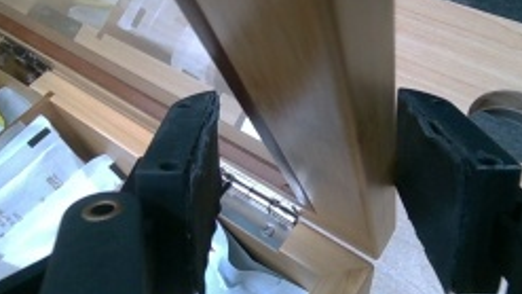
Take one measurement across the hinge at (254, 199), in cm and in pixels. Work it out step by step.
True size ≈ 1.5 cm
Edge pixels: (239, 224), (264, 185)
Apparent size = √((264 - 239)² + (224 - 185)²) = 46 px
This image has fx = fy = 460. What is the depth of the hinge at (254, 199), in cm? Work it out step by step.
Distance from the camera = focal length · true size / apparent size = 460 · 1.5 / 46 = 15.0 cm
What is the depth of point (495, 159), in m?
0.07
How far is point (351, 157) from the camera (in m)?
0.08
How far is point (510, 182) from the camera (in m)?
0.07
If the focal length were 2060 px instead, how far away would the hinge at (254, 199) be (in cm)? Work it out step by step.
Distance from the camera = focal length · true size / apparent size = 2060 · 1.5 / 46 = 67.2 cm
